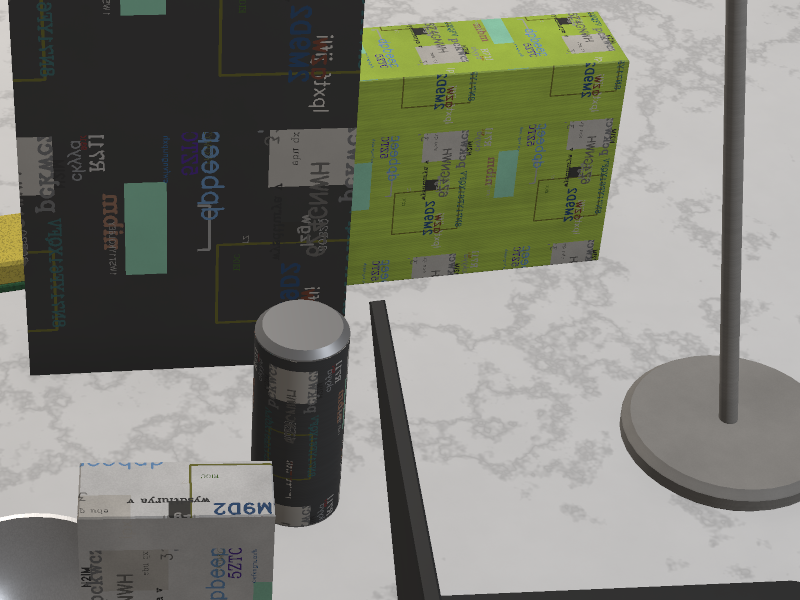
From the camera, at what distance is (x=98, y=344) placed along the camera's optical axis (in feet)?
4.137

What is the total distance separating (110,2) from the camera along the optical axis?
1114 mm

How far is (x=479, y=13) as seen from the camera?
1.670 m

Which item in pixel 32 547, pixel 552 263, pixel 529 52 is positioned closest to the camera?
pixel 32 547

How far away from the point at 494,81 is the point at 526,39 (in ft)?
0.157

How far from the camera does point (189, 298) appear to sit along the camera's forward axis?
4.100 feet

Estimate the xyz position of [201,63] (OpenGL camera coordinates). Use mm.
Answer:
(-113, 135, -1147)

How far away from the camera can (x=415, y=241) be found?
1.355 m

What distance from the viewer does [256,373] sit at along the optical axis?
1121 millimetres

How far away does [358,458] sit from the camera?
48.36 inches

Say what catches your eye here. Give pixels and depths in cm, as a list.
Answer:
- can (301, 407): 111.5 cm

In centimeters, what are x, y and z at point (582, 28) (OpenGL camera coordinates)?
(12.1, 18.0, -133.6)

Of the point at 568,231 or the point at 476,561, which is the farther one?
the point at 568,231

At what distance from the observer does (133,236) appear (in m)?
1.214

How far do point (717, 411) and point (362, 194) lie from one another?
10.63 inches

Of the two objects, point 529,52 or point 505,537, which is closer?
point 505,537

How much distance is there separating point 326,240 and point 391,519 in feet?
0.774

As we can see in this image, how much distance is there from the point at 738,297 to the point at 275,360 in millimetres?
293
